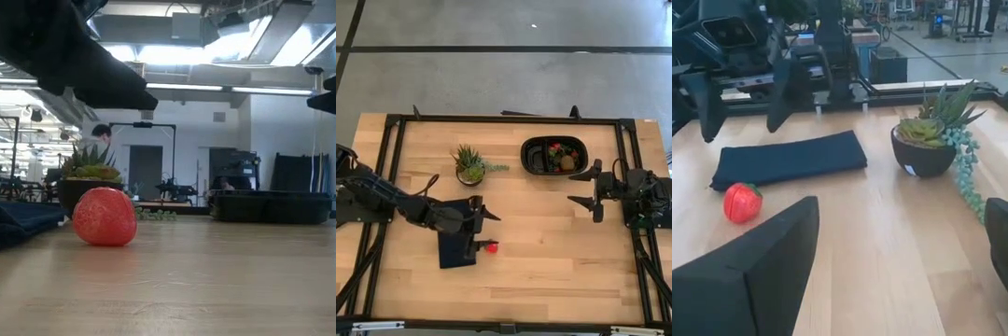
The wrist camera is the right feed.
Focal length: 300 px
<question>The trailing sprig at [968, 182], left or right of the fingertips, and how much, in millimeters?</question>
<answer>Right: 119 millimeters</answer>
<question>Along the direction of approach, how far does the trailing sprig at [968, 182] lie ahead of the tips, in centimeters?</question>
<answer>27.2 centimeters</answer>
